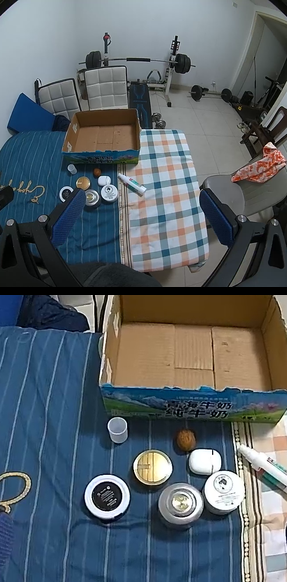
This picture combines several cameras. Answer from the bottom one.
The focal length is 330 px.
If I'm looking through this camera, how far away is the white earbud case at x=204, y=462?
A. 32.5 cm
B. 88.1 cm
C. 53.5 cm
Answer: C. 53.5 cm
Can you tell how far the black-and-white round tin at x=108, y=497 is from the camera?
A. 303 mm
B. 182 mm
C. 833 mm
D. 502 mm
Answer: D. 502 mm
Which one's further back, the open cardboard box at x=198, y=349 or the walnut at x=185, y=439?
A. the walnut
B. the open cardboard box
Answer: B. the open cardboard box
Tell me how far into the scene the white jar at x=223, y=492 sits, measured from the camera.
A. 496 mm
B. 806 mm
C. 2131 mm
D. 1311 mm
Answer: A. 496 mm
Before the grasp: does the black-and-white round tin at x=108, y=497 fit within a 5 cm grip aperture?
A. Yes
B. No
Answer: B. No
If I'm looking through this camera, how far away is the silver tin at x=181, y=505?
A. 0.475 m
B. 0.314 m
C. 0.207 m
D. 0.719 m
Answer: A. 0.475 m
